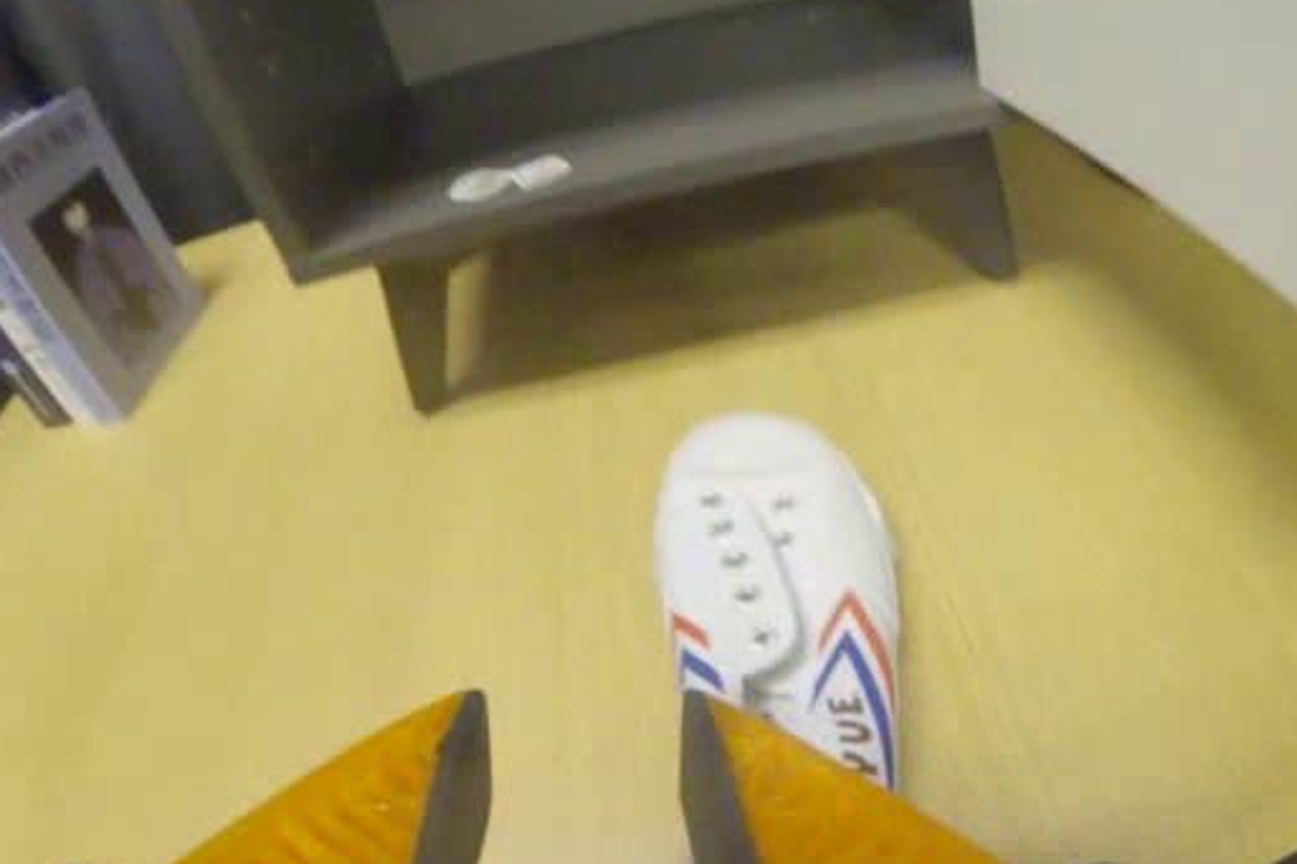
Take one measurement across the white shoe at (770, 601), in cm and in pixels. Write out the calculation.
Real size ≈ 7.6 cm
Edge pixels: (662, 601), (898, 601)
Size in pixels = 898 - 662 = 236 px
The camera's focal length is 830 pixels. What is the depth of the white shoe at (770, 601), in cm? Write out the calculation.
Distance = focal length × real size / size in pixels = 830 × 7.6 / 236 = 26.7 cm
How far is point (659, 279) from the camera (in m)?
0.510
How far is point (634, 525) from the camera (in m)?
0.361
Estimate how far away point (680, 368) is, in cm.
43.9
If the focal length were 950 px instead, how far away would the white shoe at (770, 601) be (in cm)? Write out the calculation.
Distance = focal length × real size / size in pixels = 950 × 7.6 / 236 = 30.6 cm
